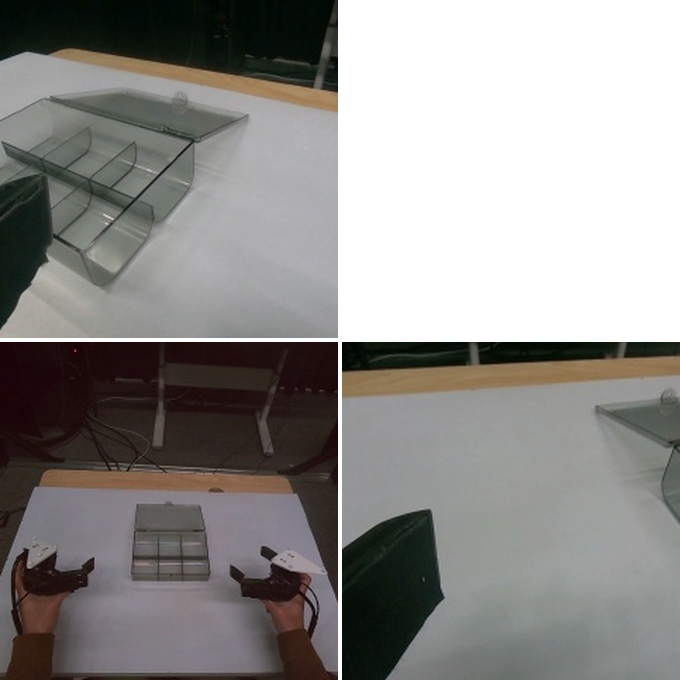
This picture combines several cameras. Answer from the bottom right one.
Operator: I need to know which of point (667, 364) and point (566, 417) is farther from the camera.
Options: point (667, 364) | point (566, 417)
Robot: point (667, 364)
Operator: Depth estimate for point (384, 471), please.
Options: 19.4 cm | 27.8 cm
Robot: 27.8 cm
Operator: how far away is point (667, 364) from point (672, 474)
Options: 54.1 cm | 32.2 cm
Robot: 32.2 cm
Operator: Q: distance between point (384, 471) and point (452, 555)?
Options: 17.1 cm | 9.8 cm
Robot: 9.8 cm
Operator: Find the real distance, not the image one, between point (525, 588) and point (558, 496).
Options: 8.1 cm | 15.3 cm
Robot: 8.1 cm
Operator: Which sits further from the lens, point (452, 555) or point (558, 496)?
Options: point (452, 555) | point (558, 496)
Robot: point (558, 496)
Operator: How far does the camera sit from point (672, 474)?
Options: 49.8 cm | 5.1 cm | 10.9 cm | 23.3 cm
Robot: 23.3 cm
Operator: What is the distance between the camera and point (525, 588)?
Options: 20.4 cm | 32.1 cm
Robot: 20.4 cm
